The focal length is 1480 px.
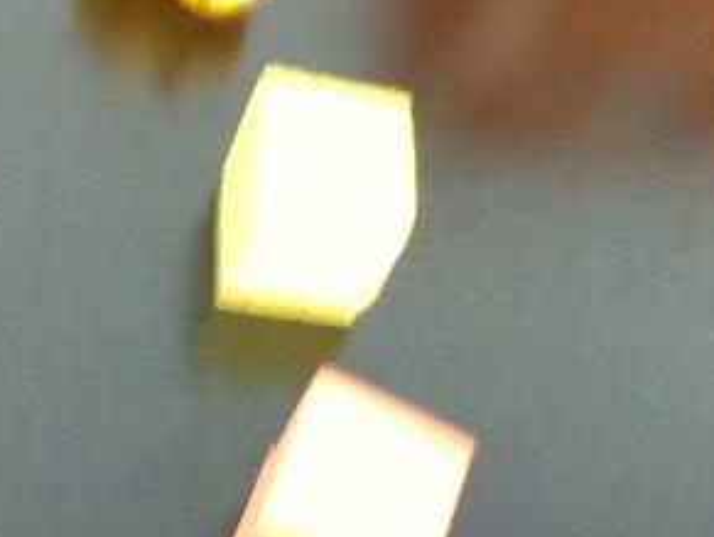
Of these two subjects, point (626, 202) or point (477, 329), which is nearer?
point (477, 329)

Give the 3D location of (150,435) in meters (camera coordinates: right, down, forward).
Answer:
(-0.046, 0.037, 0.329)

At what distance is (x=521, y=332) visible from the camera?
0.382 m

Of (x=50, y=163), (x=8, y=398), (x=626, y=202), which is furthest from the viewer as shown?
(x=626, y=202)

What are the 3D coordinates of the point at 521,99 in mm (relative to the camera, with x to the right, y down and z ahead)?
(48, -49, 431)

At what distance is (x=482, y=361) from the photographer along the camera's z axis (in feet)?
1.221

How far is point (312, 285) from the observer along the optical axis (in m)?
0.353

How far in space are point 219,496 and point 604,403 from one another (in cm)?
10.9

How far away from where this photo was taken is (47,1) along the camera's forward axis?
0.392 m

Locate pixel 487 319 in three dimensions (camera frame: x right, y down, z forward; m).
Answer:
(0.034, 0.013, 0.380)

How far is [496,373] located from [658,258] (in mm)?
71

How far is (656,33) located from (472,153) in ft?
0.308

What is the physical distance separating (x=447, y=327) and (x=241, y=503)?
3.07 inches

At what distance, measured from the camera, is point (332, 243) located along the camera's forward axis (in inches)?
13.33

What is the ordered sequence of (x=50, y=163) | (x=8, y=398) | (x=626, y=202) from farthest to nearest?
1. (x=626, y=202)
2. (x=50, y=163)
3. (x=8, y=398)

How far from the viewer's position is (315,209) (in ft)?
1.088

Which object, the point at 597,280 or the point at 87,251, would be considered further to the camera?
the point at 597,280

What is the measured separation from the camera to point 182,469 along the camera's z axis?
1.073 ft

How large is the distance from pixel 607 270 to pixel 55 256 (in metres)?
0.150

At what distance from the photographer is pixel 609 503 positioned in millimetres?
360

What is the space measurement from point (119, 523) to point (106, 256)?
6.9 centimetres

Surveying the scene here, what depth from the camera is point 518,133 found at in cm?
42.3
